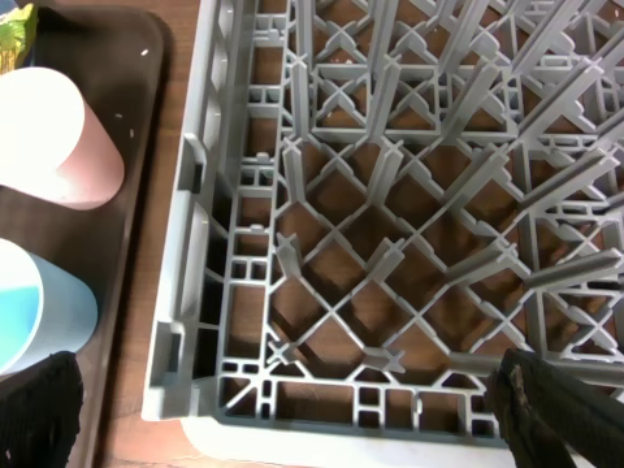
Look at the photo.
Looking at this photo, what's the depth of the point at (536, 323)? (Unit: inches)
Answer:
about 10.9 in
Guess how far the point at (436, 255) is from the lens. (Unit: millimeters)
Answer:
about 299 mm
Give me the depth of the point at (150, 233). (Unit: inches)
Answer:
about 12.1 in
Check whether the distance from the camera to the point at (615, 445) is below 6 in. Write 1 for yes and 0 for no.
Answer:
1
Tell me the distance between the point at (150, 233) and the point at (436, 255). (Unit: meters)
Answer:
about 0.207 m
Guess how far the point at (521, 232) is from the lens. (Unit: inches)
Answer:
about 11.5 in
